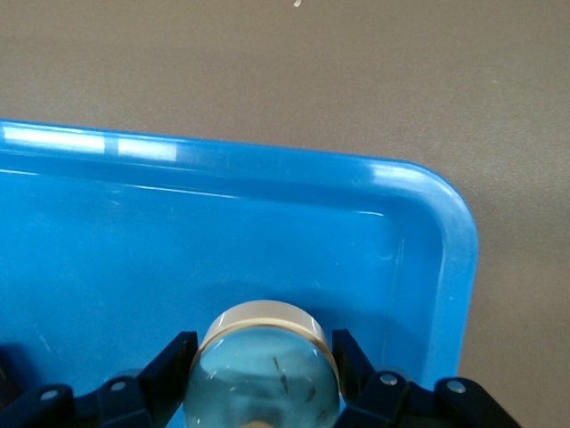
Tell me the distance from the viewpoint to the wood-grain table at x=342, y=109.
Wood-grain table not visible
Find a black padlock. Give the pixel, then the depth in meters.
No black padlock visible
